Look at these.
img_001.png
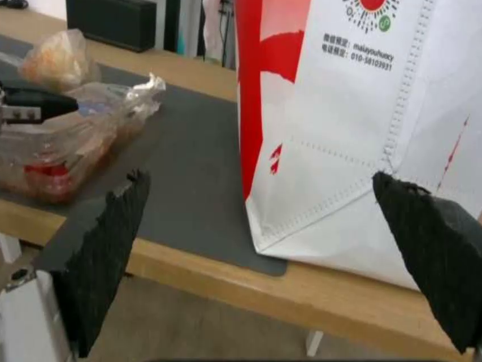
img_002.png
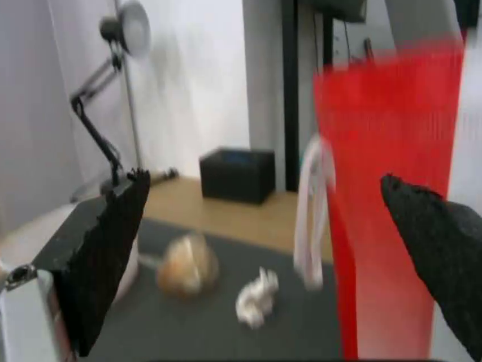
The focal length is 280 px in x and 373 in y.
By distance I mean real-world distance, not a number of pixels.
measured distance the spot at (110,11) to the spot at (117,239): 46 inches.
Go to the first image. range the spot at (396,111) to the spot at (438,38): 2 inches.
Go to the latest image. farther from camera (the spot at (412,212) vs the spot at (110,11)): The spot at (110,11).
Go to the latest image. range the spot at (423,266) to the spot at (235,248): 21 inches.
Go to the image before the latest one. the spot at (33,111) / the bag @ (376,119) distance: 13 inches.
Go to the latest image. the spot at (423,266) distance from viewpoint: 4 inches.
